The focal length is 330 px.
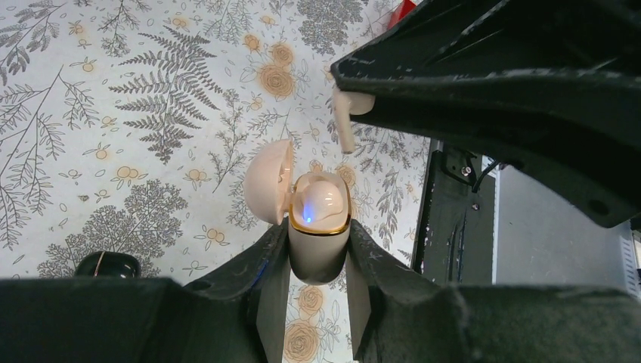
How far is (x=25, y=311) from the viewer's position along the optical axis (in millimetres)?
32

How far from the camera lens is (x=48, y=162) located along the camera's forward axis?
0.883 feet

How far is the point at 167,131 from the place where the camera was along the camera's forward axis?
1.046 ft

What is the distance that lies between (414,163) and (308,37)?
22.4 centimetres

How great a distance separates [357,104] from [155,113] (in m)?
0.26

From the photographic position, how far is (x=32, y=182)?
0.26 m

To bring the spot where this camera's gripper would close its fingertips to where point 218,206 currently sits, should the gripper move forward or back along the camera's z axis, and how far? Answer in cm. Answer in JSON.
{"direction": "forward", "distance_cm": 17.0}

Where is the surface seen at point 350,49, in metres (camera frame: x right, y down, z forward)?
(0.040, -0.193, 0.461)

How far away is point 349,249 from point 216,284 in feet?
0.19

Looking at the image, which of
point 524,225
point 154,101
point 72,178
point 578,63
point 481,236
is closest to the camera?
point 578,63

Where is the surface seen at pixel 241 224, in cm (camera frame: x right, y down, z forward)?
(-8.0, 4.0, 32.3)

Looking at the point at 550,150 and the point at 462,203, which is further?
the point at 462,203

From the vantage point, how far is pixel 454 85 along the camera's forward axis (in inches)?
4.45

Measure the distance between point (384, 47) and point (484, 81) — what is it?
0.139 ft

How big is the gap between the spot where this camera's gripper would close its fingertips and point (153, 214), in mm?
207

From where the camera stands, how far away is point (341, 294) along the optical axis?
0.35m

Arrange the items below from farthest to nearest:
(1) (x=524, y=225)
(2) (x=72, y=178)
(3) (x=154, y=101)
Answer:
(1) (x=524, y=225) → (3) (x=154, y=101) → (2) (x=72, y=178)

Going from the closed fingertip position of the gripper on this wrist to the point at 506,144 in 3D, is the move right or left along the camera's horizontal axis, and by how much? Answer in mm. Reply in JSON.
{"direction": "right", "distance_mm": 76}

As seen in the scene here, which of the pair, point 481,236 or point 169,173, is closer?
point 169,173

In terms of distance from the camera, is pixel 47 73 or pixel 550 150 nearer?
pixel 550 150

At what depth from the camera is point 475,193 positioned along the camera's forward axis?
0.48 metres

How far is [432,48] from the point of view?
12.5 centimetres

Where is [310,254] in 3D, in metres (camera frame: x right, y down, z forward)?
(-0.004, 0.024, 0.112)

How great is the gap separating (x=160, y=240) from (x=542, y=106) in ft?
0.96

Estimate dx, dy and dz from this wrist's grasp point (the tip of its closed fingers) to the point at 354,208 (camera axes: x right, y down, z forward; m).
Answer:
(0.041, 0.009, 0.237)

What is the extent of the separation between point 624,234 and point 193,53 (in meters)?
0.83

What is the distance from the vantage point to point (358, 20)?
486mm
